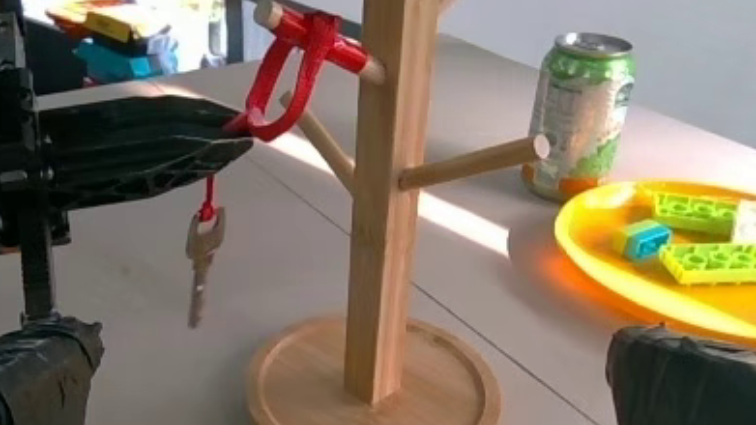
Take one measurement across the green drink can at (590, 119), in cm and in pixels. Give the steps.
True size ~ 6.1 cm
Endpoints: (535, 108), (622, 126)
Size in pixels = sqrt((622 - 535)**2 + (126 - 108)**2) = 89 px
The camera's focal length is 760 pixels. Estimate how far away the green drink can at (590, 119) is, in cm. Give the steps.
Distance from the camera = focal length * true size / size in pixels = 760 * 6.1 / 89 = 52.1 cm
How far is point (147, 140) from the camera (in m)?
0.27
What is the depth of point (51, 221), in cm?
27.3
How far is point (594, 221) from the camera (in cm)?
52.8
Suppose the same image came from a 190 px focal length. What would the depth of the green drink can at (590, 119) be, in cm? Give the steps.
Distance from the camera = focal length * true size / size in pixels = 190 * 6.1 / 89 = 13.0 cm
